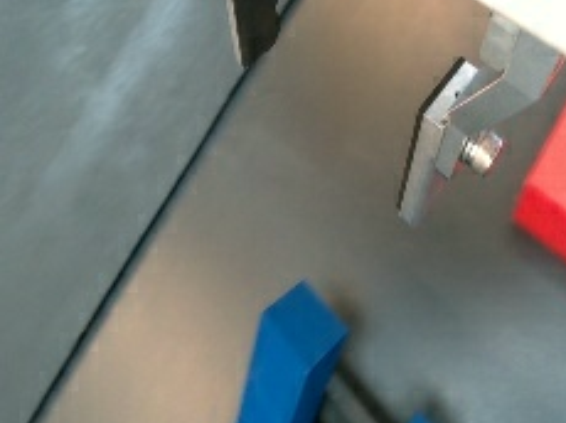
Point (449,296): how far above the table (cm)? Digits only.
0.0
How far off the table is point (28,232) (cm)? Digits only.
5.4
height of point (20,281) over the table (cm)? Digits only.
4.5
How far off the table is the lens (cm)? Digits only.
25.7
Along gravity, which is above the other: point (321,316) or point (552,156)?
point (321,316)
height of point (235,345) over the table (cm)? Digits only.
0.0
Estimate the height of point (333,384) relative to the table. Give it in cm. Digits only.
4.9
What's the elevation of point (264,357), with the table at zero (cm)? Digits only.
8.4
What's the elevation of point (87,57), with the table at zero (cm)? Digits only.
7.2
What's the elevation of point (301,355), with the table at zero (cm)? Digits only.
9.1
